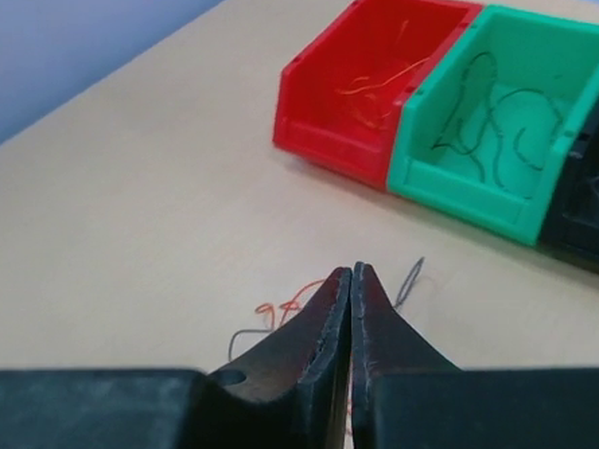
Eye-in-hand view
- How far left or right should I steer the arm to line up with the green plastic bin @ (490, 125)?
A: 11cm right
B: 11cm left
- A
- Determine the axial distance between the fingertips and the red plastic bin @ (346, 88).
A: 33cm
B: 23cm
C: 15cm
- A
- Find the distance between the green plastic bin @ (490, 125) and the camera.
A: 23cm
B: 187cm
C: 47cm
D: 93cm
- C
